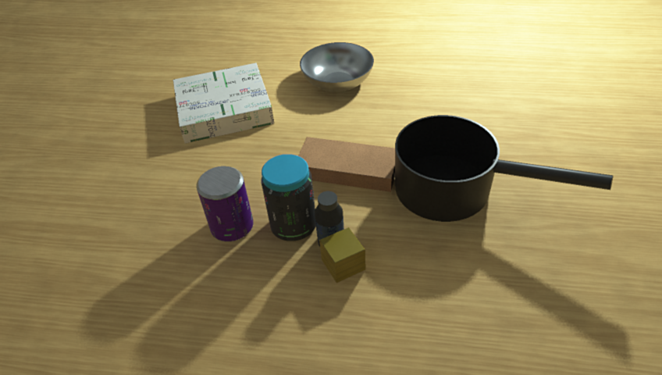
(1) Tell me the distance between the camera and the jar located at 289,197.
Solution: 824 millimetres
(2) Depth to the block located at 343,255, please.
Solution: 812 millimetres
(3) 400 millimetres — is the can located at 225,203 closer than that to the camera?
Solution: no
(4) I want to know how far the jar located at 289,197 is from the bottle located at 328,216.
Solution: 66 millimetres
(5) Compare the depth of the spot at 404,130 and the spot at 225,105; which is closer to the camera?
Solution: the spot at 404,130
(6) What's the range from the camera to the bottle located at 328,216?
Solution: 831 millimetres
